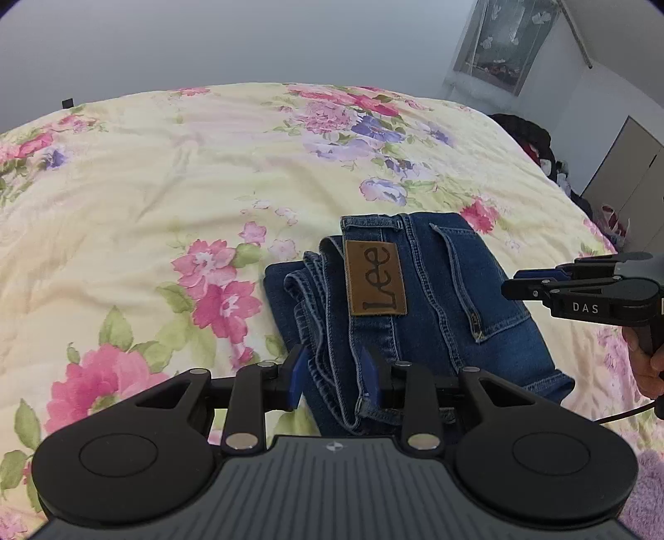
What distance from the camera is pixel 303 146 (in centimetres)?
49.7

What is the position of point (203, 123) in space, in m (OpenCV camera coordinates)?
(-0.249, -0.296, 0.504)

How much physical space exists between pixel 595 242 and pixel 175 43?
78.98 inches

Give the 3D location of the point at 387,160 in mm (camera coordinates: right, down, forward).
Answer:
(97, -205, 511)

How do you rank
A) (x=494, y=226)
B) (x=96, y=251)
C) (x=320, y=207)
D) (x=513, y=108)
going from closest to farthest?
(x=96, y=251) < (x=320, y=207) < (x=494, y=226) < (x=513, y=108)

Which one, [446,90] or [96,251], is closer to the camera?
[96,251]

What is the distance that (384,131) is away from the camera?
0.595 metres

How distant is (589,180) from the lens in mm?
2153

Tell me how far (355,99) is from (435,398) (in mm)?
783

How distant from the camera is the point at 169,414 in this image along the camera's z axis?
64 mm

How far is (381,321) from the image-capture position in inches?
10.64

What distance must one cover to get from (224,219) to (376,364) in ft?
0.995

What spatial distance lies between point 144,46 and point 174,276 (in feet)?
5.704

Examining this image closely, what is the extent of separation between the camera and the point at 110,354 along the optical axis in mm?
230

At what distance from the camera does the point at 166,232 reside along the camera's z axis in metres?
0.325

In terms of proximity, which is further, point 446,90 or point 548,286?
point 446,90

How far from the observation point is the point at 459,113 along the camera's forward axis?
2.613 ft

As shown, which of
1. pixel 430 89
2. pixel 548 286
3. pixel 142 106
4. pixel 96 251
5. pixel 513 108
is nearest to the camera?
pixel 548 286

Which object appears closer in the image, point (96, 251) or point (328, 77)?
point (96, 251)

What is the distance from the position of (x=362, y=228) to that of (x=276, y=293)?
0.352ft

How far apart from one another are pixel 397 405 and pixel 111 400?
0.253 metres

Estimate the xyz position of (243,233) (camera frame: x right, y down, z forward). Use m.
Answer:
(-0.105, -0.051, 0.350)

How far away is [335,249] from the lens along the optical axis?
0.992ft
